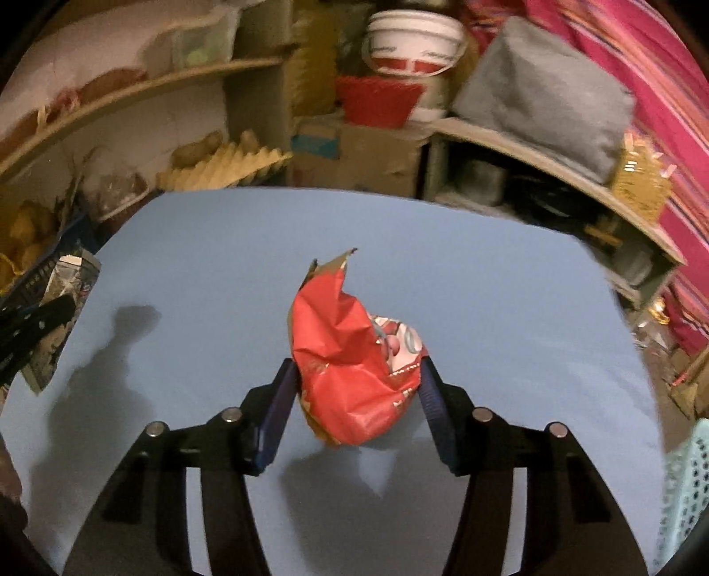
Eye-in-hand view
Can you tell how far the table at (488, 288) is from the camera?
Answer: 0.232m
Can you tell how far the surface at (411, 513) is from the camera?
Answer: 0.110m
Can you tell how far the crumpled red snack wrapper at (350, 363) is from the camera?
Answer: 0.105m
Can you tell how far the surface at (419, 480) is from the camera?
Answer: 0.124m
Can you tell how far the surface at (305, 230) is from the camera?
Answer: 0.278m
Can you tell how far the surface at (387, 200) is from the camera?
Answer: 0.325m
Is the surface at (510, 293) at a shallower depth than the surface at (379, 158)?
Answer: yes
